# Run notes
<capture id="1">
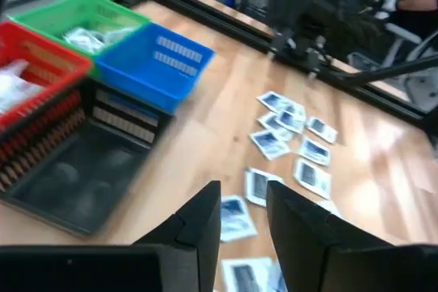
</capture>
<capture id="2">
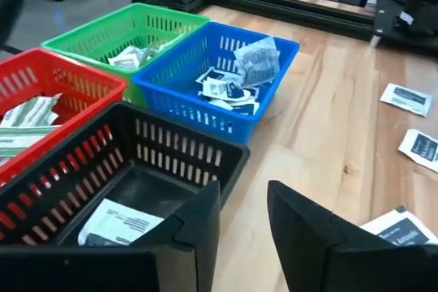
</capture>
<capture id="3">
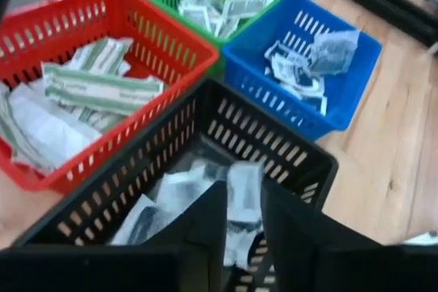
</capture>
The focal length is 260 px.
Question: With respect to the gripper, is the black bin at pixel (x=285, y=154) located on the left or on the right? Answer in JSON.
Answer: {"value": "right"}

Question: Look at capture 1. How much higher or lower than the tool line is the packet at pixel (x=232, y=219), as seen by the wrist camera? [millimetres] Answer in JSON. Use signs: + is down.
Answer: {"down_mm": 116}

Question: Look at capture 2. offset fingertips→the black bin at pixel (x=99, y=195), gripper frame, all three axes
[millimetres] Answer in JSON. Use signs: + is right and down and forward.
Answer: {"right_mm": -103, "down_mm": 46, "forward_mm": 78}

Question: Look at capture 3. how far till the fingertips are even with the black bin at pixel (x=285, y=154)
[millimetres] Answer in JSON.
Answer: {"value_mm": 83}

